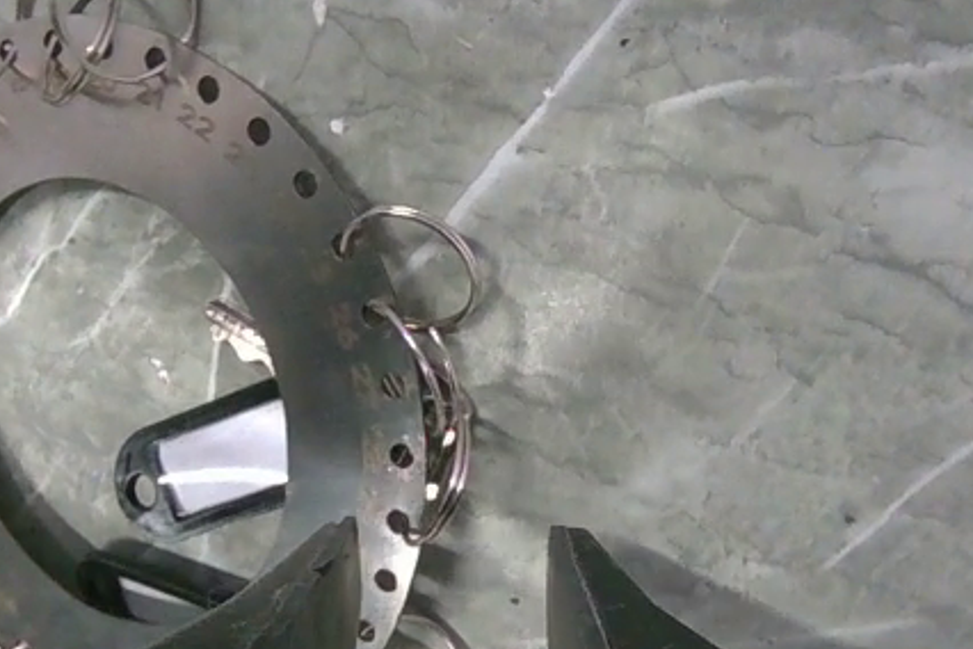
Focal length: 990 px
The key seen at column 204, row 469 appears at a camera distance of 179 millimeters.
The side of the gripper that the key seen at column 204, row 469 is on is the left.
